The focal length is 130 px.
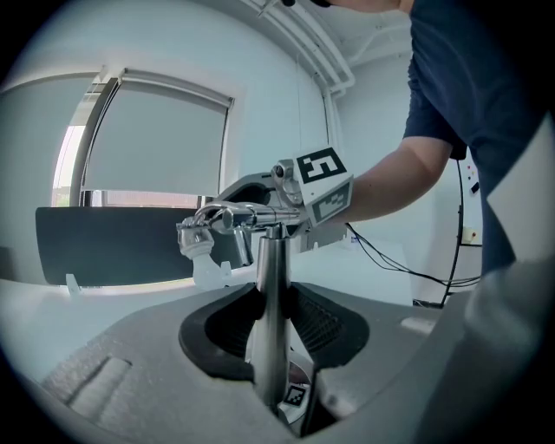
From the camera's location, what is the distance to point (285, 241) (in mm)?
94

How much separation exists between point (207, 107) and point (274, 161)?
55.3 centimetres

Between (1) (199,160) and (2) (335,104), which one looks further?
(2) (335,104)

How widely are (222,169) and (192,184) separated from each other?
19.2 cm

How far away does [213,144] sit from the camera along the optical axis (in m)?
0.67

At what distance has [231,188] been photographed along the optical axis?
0.647 ft

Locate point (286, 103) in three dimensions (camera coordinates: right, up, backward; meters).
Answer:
(0.079, 0.925, -0.831)

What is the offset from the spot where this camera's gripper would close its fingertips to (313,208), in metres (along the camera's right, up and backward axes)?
(0.035, 0.067, -0.039)

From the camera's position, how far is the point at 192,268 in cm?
39.3

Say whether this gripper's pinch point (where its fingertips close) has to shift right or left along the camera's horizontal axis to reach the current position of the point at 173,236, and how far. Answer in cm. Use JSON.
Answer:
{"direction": "left", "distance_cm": 33.7}

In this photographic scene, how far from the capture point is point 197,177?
62.3 centimetres

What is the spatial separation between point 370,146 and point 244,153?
143.7 centimetres

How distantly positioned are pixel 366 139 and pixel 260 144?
1.35m

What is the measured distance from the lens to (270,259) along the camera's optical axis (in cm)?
9.3

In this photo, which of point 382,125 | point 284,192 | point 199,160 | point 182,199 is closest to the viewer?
point 284,192

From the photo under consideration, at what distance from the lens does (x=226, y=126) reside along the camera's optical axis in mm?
705

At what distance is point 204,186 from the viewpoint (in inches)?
25.78

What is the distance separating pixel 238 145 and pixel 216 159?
0.18 meters

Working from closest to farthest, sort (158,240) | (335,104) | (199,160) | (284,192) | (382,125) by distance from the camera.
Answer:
1. (284,192)
2. (158,240)
3. (199,160)
4. (382,125)
5. (335,104)

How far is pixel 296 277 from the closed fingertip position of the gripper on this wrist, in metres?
0.46

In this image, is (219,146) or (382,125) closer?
(219,146)

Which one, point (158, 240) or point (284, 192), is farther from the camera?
point (158, 240)

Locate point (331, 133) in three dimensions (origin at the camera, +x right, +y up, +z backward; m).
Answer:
(0.638, 1.014, -1.289)

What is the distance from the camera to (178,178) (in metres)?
0.55

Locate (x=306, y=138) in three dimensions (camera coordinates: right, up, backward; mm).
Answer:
(259, 712, -1012)

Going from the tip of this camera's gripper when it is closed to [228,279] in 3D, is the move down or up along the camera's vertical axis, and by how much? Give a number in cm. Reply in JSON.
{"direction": "down", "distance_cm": 17.3}
